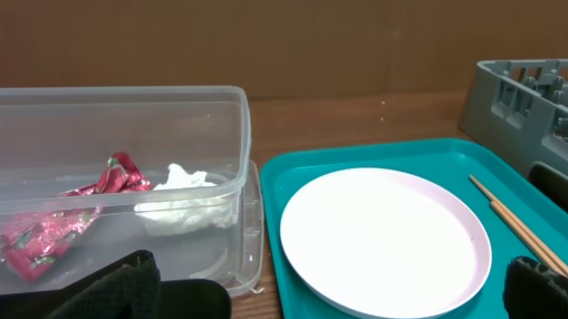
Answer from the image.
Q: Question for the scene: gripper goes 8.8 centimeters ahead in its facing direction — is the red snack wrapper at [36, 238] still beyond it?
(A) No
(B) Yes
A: B
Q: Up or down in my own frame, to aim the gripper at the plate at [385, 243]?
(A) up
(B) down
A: B
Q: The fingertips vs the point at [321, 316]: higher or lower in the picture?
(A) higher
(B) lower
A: A
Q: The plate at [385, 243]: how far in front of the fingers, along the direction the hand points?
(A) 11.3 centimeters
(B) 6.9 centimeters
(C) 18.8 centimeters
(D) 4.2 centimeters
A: C
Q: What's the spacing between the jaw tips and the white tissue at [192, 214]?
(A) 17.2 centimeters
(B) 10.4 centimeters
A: A
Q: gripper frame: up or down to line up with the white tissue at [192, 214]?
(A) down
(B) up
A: A
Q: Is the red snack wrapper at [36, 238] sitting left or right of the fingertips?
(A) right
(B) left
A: B
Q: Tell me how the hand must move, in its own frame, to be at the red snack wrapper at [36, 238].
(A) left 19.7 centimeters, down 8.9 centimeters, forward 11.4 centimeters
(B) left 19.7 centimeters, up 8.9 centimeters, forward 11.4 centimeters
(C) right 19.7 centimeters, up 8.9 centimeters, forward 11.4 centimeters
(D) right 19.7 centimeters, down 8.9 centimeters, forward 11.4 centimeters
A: A
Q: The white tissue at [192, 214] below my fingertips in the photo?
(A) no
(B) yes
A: A
